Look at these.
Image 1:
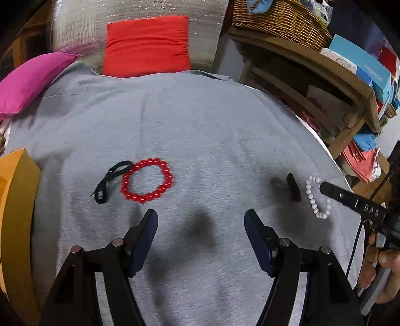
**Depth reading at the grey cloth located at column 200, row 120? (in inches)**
~11 inches

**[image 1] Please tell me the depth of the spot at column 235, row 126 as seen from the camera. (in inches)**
~11 inches

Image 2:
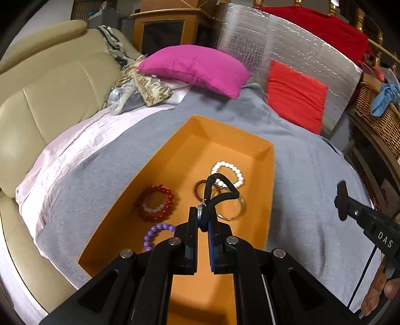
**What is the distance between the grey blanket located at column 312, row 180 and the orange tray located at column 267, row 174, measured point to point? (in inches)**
~8 inches

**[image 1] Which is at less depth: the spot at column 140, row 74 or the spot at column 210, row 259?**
The spot at column 210, row 259

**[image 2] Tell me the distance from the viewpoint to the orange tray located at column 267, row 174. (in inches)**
~11 inches

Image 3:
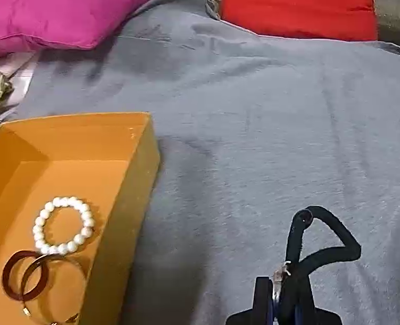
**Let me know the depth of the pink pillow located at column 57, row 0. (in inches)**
~17 inches

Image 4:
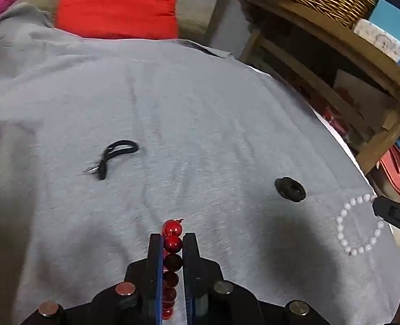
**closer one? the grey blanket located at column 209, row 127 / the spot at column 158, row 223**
The spot at column 158, row 223

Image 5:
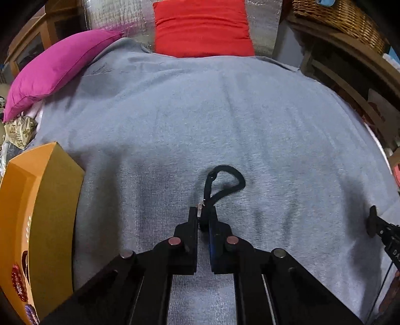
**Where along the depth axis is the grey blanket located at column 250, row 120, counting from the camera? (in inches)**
~7 inches

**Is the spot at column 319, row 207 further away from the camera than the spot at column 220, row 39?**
Nope

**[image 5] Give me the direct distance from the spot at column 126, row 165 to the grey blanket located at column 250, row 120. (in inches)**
~7 inches

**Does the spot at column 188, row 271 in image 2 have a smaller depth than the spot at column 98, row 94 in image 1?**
Yep

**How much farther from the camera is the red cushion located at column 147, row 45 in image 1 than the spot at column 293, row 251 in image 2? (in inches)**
10 inches

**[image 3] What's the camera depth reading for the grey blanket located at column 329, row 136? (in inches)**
~14 inches

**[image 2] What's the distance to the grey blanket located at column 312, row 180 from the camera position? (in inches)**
~14 inches

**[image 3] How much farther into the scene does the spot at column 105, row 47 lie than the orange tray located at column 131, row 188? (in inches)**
~11 inches

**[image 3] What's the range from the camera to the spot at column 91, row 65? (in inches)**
~20 inches

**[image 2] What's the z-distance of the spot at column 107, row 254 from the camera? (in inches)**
~7 inches

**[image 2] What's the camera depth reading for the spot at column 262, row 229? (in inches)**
~8 inches

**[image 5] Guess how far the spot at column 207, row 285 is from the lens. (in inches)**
~4 inches

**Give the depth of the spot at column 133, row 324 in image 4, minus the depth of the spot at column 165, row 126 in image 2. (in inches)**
-13 inches

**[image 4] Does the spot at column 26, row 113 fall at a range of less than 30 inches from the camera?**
Yep

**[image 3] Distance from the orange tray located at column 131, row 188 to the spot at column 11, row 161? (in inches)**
~8 inches

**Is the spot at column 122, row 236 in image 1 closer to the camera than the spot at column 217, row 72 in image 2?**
Yep

